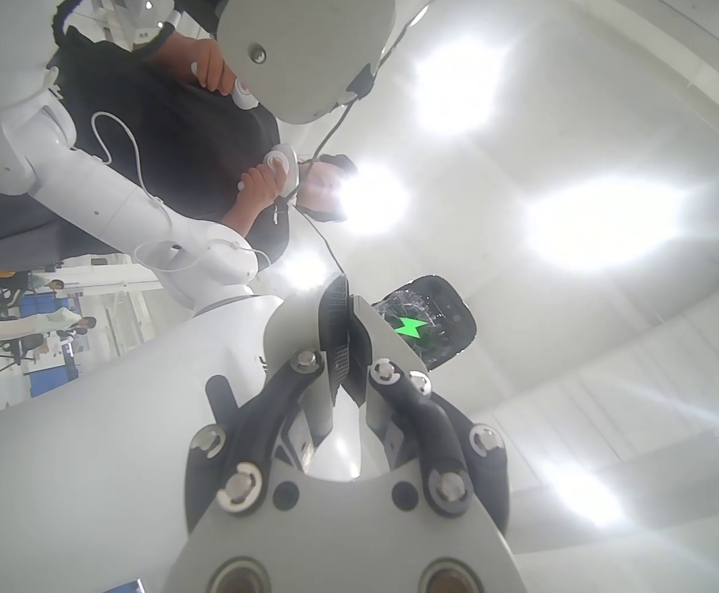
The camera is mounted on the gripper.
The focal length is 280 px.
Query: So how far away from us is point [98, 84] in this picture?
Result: 0.592 metres
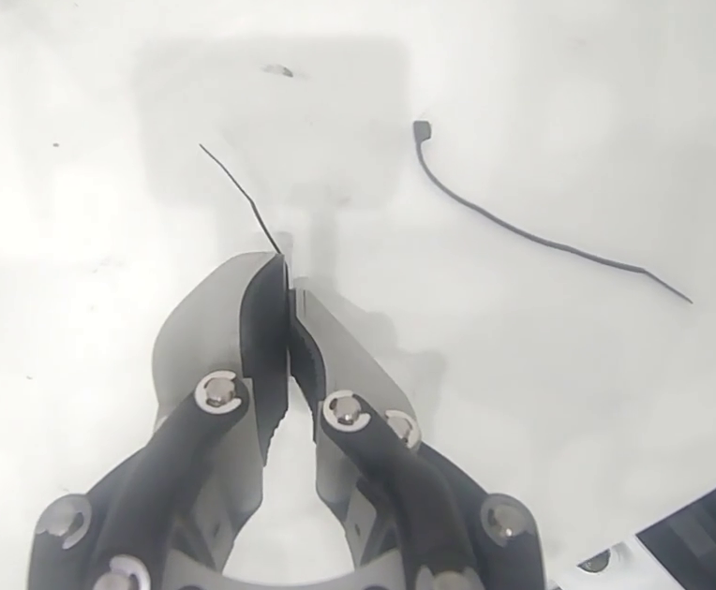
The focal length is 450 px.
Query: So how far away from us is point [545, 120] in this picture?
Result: 0.120 metres
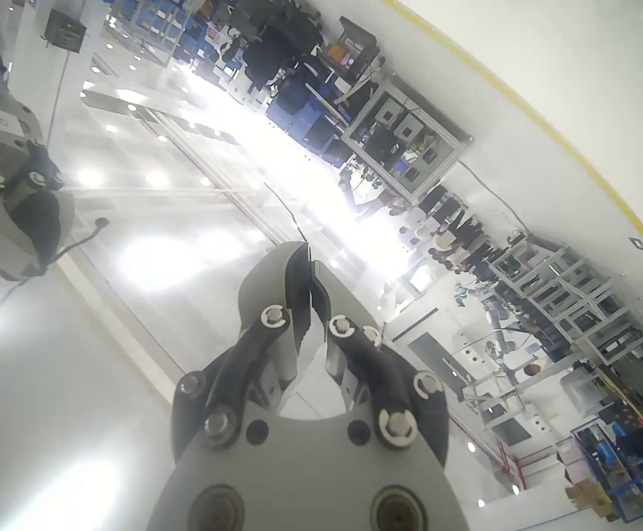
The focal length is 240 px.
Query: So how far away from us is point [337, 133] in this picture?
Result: 2.976 metres
